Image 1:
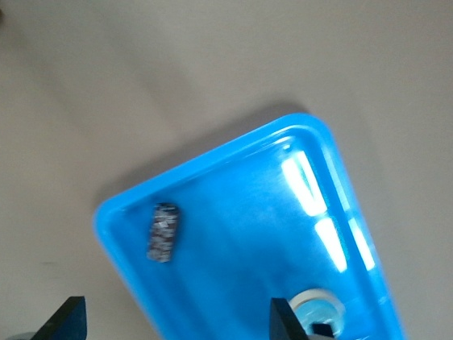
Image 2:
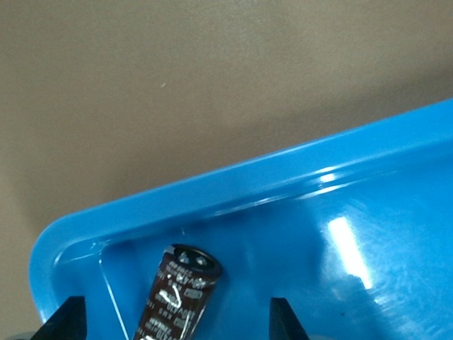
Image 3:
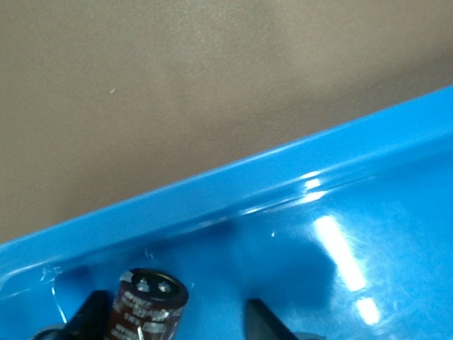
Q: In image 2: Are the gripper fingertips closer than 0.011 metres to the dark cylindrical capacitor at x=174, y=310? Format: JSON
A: {"value": false}
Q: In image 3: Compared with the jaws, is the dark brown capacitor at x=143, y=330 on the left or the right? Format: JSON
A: {"value": "left"}
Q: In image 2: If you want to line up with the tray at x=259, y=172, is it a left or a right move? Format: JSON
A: {"value": "right"}
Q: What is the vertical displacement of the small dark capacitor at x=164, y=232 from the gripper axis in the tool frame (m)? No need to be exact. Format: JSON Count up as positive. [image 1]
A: {"up_m": 0.01}
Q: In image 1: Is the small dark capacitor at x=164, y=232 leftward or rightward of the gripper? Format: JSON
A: {"value": "left"}
